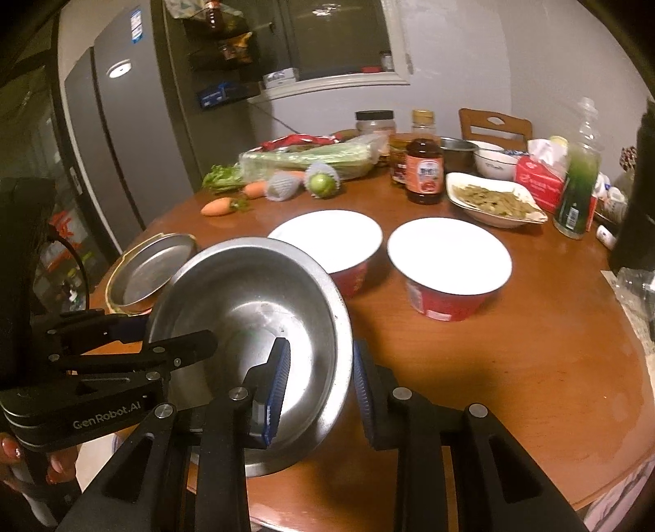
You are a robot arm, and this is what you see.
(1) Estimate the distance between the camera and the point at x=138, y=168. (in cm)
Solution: It's roughly 86.2 cm from the lens.
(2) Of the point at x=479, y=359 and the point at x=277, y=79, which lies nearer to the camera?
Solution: The point at x=479, y=359, it seems.
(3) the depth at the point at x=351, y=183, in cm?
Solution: Approximately 47.6 cm.
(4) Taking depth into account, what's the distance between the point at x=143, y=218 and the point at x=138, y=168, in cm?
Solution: Somewhere around 30.0 cm.
